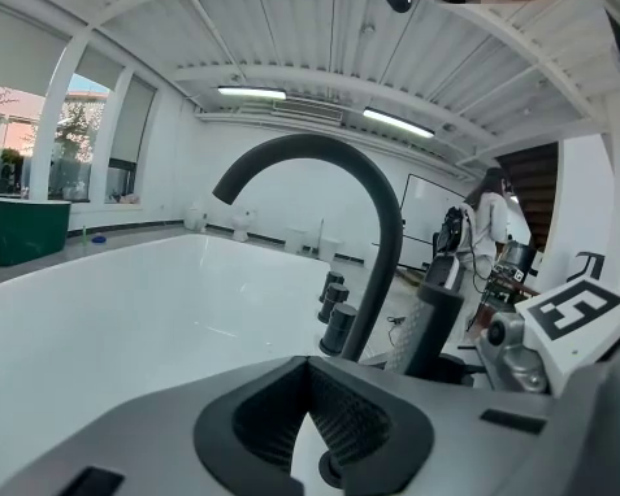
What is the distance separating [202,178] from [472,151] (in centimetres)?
554.9

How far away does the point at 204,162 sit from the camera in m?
3.941

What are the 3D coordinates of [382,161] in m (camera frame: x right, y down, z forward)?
(1.545, -1.853, 3.924)

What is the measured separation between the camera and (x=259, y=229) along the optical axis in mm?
4218

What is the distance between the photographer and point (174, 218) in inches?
150.36

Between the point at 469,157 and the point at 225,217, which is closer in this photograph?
the point at 469,157

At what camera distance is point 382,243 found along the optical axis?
19.8cm

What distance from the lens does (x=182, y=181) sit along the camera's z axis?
378.0 cm

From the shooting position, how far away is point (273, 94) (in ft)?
8.674

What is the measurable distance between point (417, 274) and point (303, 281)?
3.711 m

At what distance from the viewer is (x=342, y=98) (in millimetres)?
2914

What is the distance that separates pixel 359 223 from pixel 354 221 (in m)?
0.125

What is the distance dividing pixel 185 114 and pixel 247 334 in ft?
14.963

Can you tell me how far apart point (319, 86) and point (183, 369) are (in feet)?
12.490

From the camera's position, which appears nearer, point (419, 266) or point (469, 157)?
point (469, 157)

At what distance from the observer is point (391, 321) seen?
1.776 metres

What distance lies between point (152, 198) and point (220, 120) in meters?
2.183

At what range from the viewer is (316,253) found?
405.6cm

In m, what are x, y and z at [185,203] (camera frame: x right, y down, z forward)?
(-2.884, -1.088, 4.067)

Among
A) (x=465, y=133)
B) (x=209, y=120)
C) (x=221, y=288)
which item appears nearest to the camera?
(x=221, y=288)

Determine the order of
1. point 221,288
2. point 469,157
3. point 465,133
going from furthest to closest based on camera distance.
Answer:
point 469,157
point 465,133
point 221,288

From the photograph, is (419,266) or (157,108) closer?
(157,108)

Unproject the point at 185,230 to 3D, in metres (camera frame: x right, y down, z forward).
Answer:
(-2.463, -0.381, 3.490)
